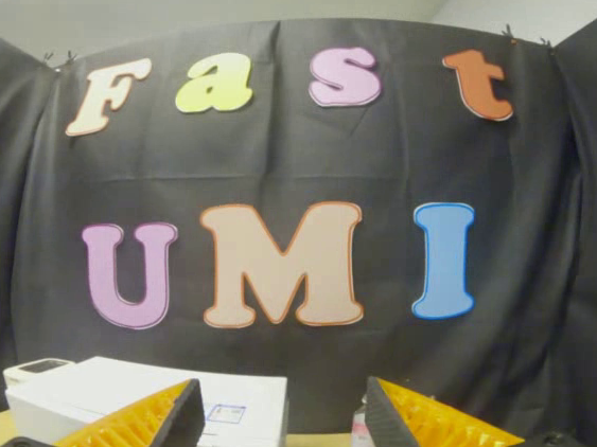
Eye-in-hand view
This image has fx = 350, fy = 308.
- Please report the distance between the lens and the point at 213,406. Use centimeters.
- Roughly 45.3 cm.
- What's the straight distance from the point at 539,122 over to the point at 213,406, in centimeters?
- Straight line: 115.4 cm.
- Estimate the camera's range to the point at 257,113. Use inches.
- It's roughly 33.8 in from the lens.
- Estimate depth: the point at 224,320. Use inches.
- 30.3 in.
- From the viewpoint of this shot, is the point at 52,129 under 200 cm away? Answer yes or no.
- yes
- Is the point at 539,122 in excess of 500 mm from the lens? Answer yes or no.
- yes
